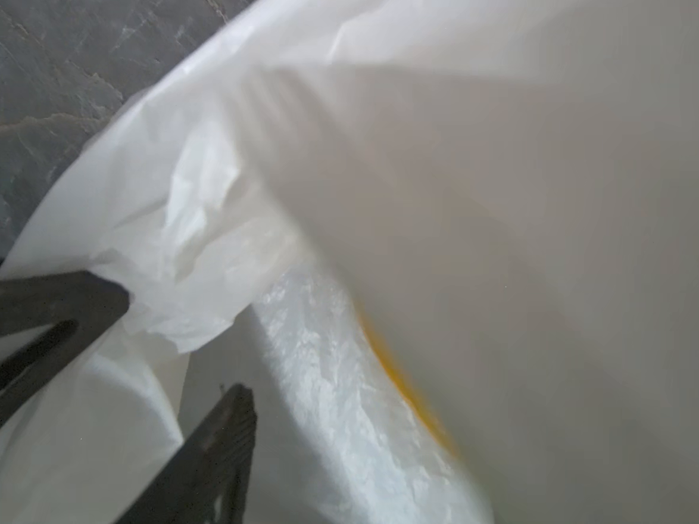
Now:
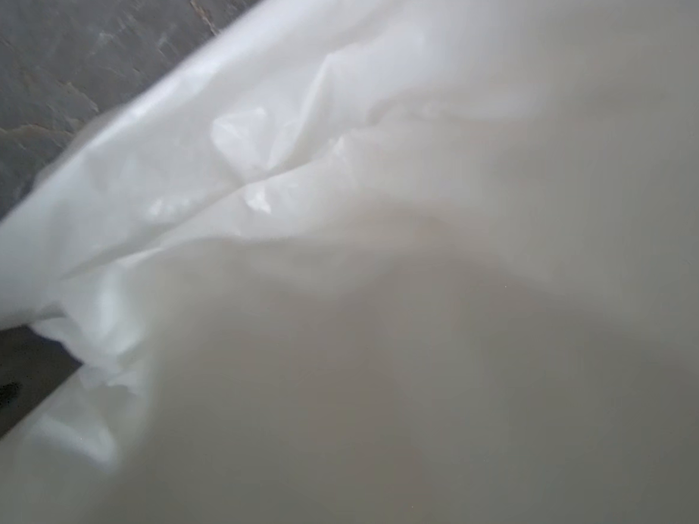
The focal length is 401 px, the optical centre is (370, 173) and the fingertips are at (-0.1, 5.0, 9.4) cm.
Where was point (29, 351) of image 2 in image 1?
[86, 293]
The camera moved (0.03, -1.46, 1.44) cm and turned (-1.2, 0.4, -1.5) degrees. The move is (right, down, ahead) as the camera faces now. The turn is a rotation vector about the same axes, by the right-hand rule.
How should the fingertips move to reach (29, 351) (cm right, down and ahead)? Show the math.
In image 1: (86, 293)
Lens distortion: small
With the camera's turn undone = (86, 293) rotated by (1.2, -0.4, 1.5) degrees = (81, 277)
Parallax in y = 277 - 351 = -74 px
Pixels from centre = 277 - 173 = 104 px
Depth = (focal length × move down - pixels from centre × move ahead) / parallax = (401 × (-1.46) - 104 × 1.44) / (-74) = (-585.46 - 149.76) / (-74) = -735.22 / (-74) = 9.9 cm
Right of the camera ≈ -8.4 cm
Down from the camera ≈ 4.1 cm
Offset = (right, down, depth) - fingertips = (-8.4, 4.1, 9.9) - (-0.1, 5.0, 9.4) = (-8.3, -0.9, 0.5) cm
Between the fingers? no
